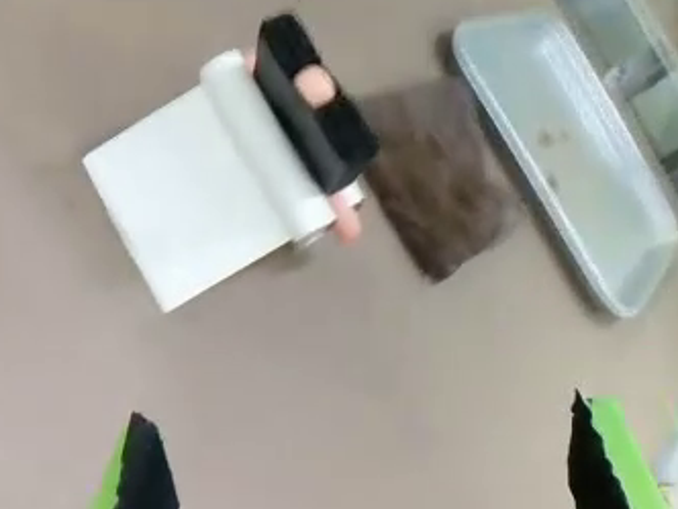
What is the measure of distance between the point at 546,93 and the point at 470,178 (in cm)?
30.8

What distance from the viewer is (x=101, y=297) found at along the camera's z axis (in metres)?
0.388

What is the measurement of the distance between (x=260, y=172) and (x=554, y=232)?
441 millimetres

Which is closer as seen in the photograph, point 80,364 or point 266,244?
point 80,364

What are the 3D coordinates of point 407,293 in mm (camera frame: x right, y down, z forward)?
(51, 29, 552)

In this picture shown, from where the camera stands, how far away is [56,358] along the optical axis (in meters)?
0.357

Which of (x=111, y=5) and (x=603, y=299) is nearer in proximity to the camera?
(x=111, y=5)

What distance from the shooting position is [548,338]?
0.652 metres

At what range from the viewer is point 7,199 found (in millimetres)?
372

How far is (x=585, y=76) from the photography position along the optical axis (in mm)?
955

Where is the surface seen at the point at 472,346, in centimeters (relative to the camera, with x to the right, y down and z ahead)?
(10.6, 7.4, 57.6)

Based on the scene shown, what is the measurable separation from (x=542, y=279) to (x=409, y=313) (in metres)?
0.203

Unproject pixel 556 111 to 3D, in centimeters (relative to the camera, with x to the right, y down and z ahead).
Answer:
(26.9, -17.7, 87.4)

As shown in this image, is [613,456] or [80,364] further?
[80,364]

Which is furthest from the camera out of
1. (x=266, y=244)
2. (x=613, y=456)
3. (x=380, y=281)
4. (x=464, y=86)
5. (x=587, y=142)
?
(x=587, y=142)

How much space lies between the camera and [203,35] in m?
0.520

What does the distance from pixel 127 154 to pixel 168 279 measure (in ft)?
0.247

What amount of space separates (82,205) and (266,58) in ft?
0.467

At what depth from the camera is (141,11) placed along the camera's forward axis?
490mm

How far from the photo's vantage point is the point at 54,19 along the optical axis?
1.436ft

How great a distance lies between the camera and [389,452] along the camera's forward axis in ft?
1.561

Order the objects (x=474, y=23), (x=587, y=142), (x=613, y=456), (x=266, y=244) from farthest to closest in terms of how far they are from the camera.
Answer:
(x=587, y=142), (x=474, y=23), (x=266, y=244), (x=613, y=456)

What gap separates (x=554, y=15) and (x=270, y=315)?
30.56 inches
